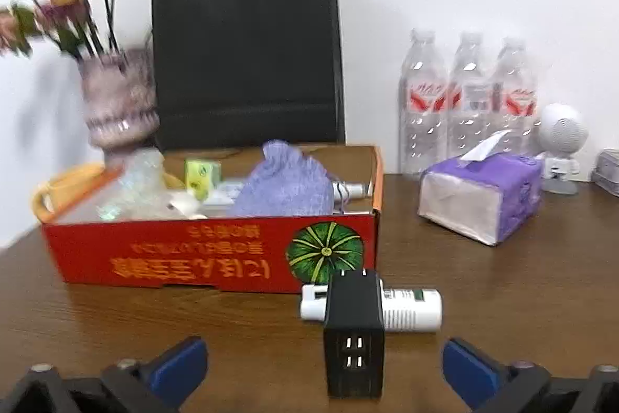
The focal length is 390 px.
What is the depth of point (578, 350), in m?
0.23
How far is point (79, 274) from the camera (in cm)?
31.3
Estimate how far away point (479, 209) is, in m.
0.35
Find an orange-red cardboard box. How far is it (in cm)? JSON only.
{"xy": [261, 252], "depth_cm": 28.0}
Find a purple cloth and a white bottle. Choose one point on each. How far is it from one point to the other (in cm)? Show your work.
Purple cloth: pixel (290, 184), depth ≈ 36.4 cm
White bottle: pixel (424, 75), depth ≈ 46.8 cm
Difference across the image ≈ 23.3 cm
Depth difference = 46.8 - 36.4 = 10.4 cm
Straight-line distance = √(difference across the image² + depth difference²) = √(23.3² + 10.4²) = 25.5 cm
